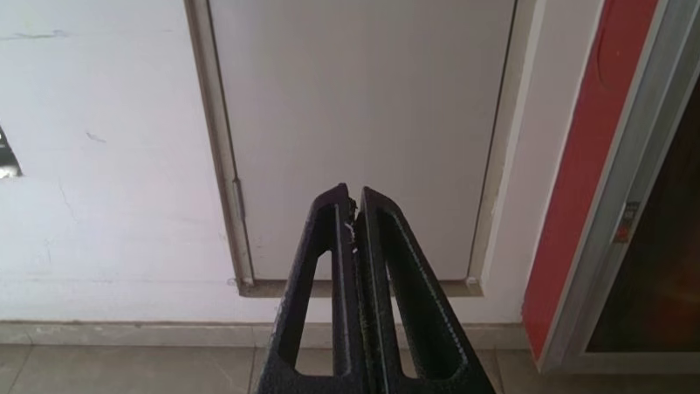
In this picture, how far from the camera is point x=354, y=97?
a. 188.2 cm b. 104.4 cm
b
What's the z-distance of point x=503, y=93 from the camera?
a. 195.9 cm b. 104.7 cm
b
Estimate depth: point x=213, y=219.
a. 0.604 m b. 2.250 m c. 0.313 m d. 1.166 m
d
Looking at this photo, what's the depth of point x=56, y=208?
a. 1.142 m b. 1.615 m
a
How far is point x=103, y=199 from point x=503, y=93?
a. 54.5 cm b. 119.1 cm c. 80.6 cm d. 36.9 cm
c
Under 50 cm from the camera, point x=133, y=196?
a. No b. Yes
a
